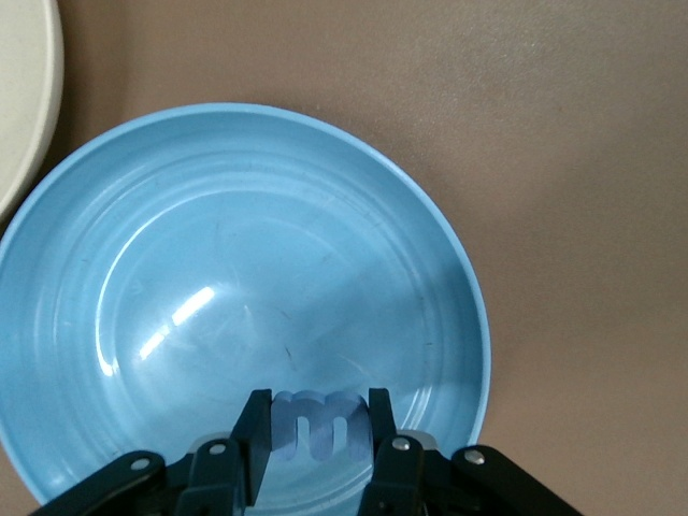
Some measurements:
- If you measured from the camera, would the spot at pixel x=77, y=398 or the chunky blue foam letter near x=316, y=420 be closer?
- the chunky blue foam letter near x=316, y=420
- How far is the chunky blue foam letter near x=316, y=420 from the spot at pixel x=51, y=72?
- 156 mm
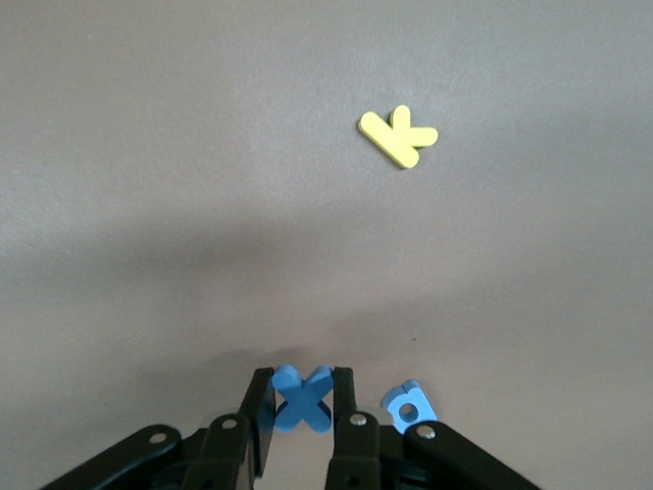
- If you measured from the camera, would the spot at pixel x=607, y=279 or the blue letter near x=303, y=397 be closer?
- the blue letter near x=303, y=397
- How far is the spot at pixel x=607, y=279 from the blue letter near x=303, y=397?
- 174 mm
